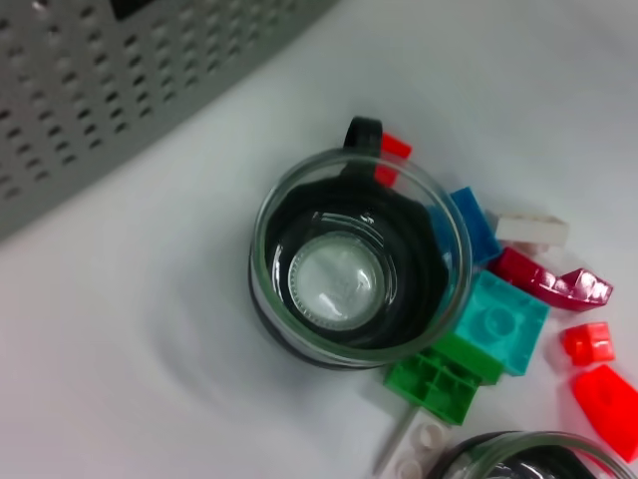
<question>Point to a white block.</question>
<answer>(530,229)</answer>
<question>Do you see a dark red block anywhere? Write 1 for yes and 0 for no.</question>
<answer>1</answer>
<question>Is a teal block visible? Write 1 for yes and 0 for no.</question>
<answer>1</answer>
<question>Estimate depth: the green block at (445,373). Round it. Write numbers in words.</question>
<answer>Nine inches</answer>
